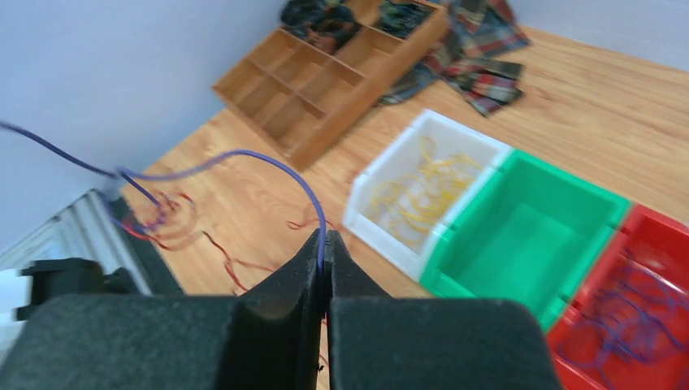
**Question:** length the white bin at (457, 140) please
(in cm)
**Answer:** 18.3 centimeters

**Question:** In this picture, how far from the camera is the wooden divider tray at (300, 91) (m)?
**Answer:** 0.566 meters

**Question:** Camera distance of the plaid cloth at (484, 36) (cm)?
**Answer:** 60.2 centimeters

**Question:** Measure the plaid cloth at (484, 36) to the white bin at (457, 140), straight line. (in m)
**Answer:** 0.285 meters

